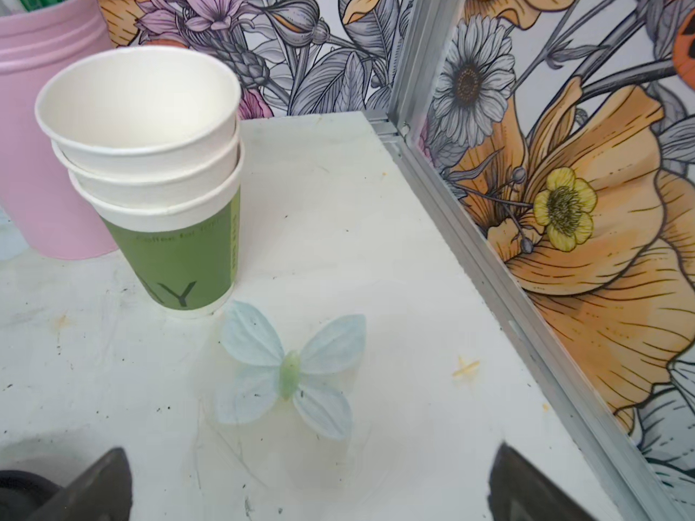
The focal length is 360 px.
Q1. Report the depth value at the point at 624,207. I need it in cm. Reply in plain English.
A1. About 28.9 centimeters from the camera.

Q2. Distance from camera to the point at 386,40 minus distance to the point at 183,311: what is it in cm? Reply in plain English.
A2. 19.8 centimeters farther.

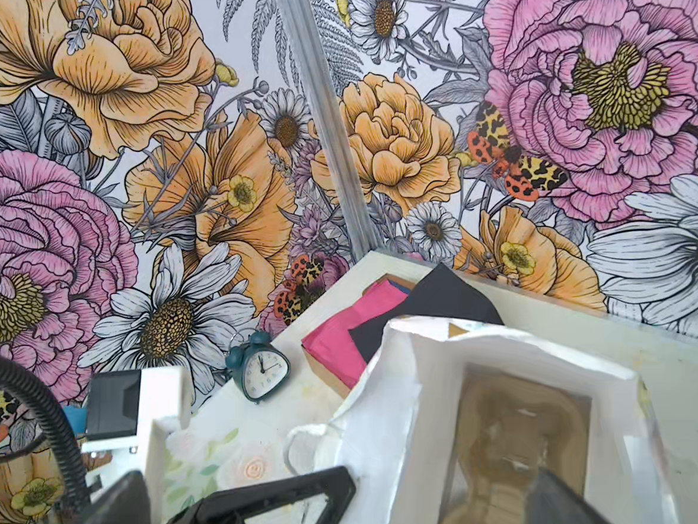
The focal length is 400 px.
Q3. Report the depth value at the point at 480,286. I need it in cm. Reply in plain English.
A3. About 72.5 centimeters from the camera.

